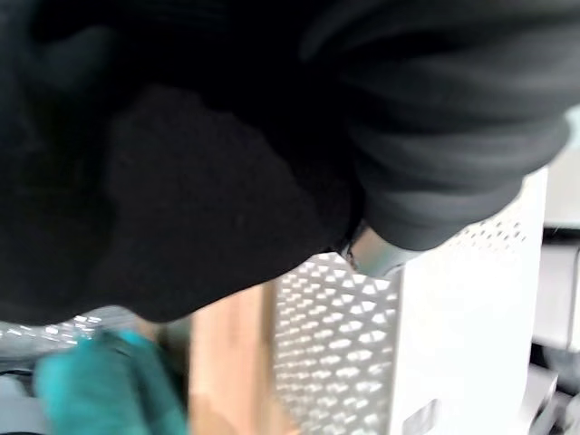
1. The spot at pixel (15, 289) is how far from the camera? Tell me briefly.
3 inches or so.
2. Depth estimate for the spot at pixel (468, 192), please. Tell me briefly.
It's 3 inches away.
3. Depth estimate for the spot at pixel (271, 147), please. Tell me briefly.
About 3 inches.
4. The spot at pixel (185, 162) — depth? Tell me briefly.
I'd say 3 inches.
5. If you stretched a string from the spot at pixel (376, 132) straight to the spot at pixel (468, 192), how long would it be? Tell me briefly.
It's about 1 inch.
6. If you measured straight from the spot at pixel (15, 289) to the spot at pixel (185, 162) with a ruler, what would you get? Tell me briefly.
I'd say 2 inches.
